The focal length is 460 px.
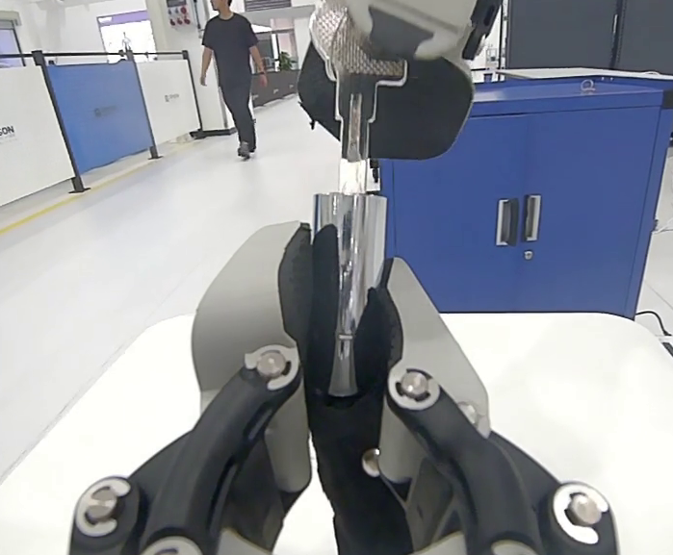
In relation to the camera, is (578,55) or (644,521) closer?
(644,521)

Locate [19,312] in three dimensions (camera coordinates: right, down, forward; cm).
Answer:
(-141.9, 15.5, 204.7)

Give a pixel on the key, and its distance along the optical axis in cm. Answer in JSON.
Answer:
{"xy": [355, 116], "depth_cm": 11.2}

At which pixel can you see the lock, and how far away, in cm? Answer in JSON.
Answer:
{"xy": [351, 226], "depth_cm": 10.7}

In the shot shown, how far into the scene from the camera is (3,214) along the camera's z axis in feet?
11.810

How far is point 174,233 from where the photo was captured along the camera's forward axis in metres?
2.830

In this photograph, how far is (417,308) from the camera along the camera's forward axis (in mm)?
104

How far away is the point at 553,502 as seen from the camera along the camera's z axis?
0.237ft

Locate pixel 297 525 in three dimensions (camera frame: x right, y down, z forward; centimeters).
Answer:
(-2.7, 17.5, 32.5)

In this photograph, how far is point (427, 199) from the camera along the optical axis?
105.0 centimetres

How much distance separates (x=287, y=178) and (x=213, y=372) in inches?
150.95

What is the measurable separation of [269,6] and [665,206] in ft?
19.814

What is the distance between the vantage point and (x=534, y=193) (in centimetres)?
101.4

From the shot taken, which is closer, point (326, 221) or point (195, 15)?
point (326, 221)

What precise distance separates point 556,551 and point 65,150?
4.741 meters

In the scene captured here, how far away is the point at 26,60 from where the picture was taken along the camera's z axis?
143.41 inches

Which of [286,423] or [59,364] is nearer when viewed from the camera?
[286,423]

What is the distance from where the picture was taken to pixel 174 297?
6.691 feet

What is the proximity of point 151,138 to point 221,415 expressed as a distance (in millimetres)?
5776
